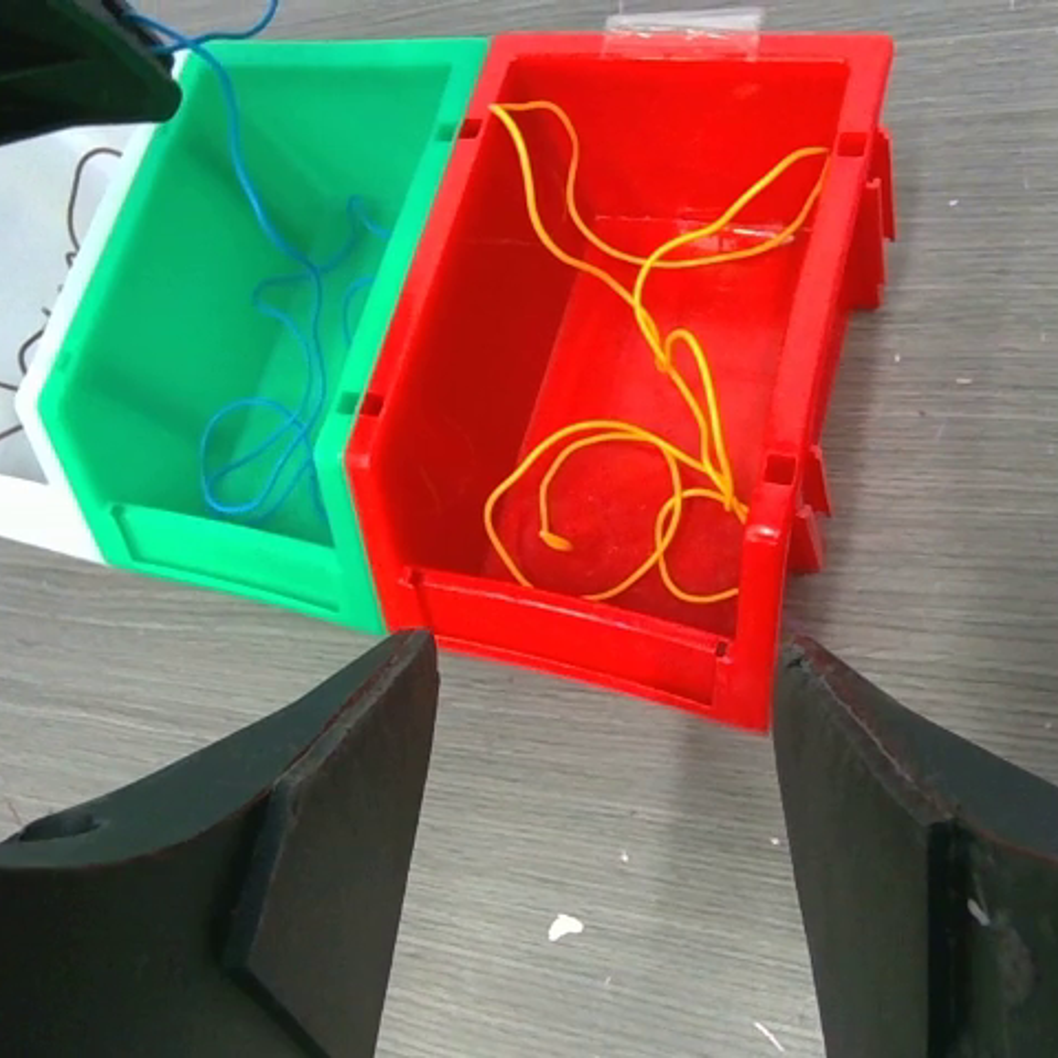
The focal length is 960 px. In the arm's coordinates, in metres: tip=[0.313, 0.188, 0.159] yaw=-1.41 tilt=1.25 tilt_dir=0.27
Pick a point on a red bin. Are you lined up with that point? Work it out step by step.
Red bin: at (514, 351)
Where the gripper would land, going straight down: (762, 769)
Offset right in the picture ≈ -0.068 m
Offset up in the picture ≈ 0.133 m
Picture right, in the arm's axes = (cos(yaw), sin(yaw)) = (cos(-1.41), sin(-1.41)) = (0.160, -0.987)
Picture up, in the arm's axes = (-sin(yaw), cos(yaw)) = (0.987, 0.160)
Move = offset right · picture right + offset up · picture up = -0.068 · (0.160, -0.987) + 0.133 · (0.987, 0.160) = (0.120, 0.088) m
Target = tip + move = (0.313, 0.188) + (0.120, 0.088) = (0.433, 0.276) m
Length of the move = √(0.120² + 0.088²) = 0.149 m
Lined up (within 0.02 m)? 0.149 ≥ 0.02, so no
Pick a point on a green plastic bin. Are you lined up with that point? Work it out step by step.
Green plastic bin: at (351, 109)
Where the gripper would land, going straight down: (762, 769)
Offset right in the picture ≈ -0.116 m
Offset up in the picture ≈ 0.216 m
Picture right, in the arm's axes = (cos(yaw), sin(yaw)) = (cos(-1.41), sin(-1.41)) = (0.160, -0.987)
Picture up, in the arm's axes = (-sin(yaw), cos(yaw)) = (0.987, 0.160)
Move = offset right · picture right + offset up · picture up = -0.116 · (0.160, -0.987) + 0.216 · (0.987, 0.160) = (0.195, 0.149) m
Target = tip + move = (0.313, 0.188) + (0.195, 0.149) = (0.508, 0.337) m
Length of the move = √(0.195² + 0.149²) = 0.245 m
Lined up (within 0.02 m)? 0.245 ≥ 0.02, so no
